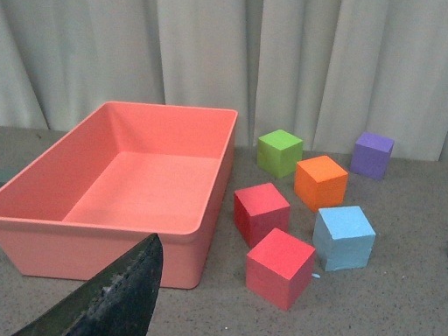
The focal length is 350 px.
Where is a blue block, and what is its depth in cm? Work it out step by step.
Location: (342, 234)
Edges: (340, 206), (347, 269)
Size in pixels = √((347 - 340)² + (269 - 206)²) = 63 px
Real size ≈ 8.3 cm
Distance from the camera = focal length × real size / size in pixels = 350 × 8.3 / 63 = 46.1 cm
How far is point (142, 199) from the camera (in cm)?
56.3
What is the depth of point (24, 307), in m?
0.390
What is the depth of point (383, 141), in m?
0.652
